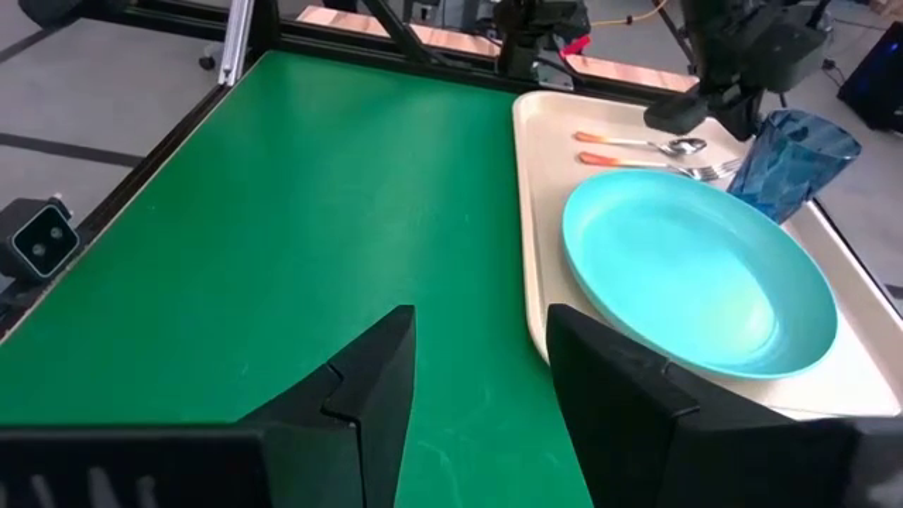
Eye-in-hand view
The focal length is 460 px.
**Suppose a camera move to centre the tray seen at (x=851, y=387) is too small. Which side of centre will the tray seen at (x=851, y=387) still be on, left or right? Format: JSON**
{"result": "right"}

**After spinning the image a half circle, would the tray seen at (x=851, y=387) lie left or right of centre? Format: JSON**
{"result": "left"}

